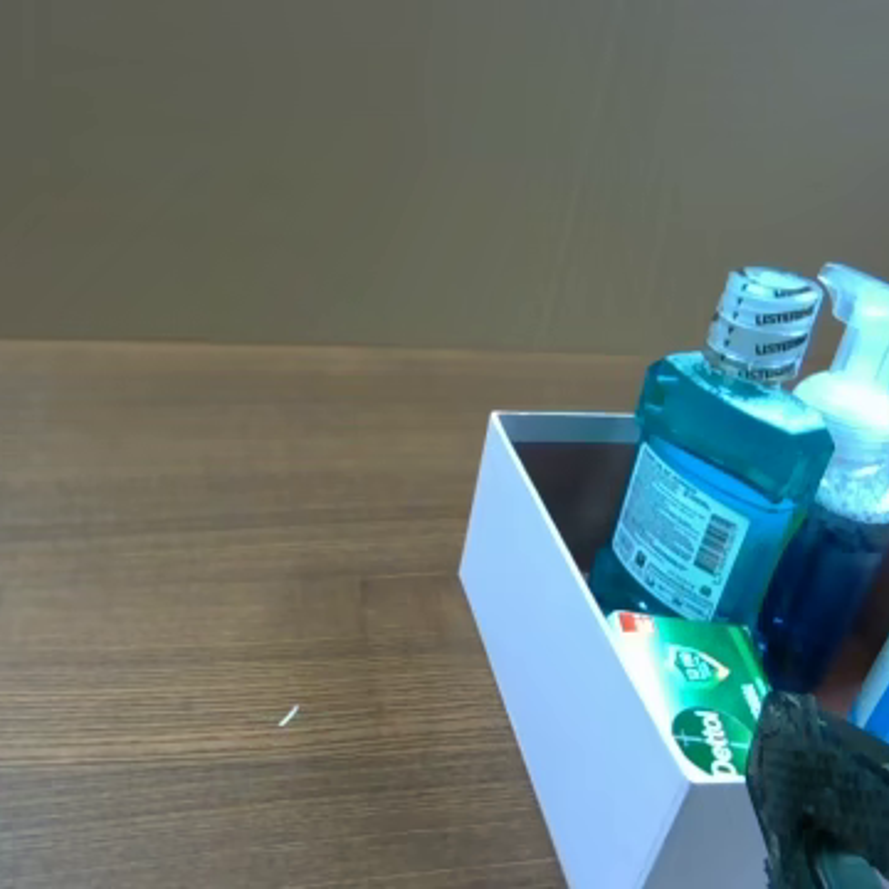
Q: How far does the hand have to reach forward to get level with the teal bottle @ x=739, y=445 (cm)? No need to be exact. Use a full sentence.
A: The axial distance from the jaws to the teal bottle @ x=739, y=445 is 19 cm.
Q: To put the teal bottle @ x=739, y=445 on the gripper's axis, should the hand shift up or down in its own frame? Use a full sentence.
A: In gripper coordinates, pointing straight at the teal bottle @ x=739, y=445 requires the gripper to move down.
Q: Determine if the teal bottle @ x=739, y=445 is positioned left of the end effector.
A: No.
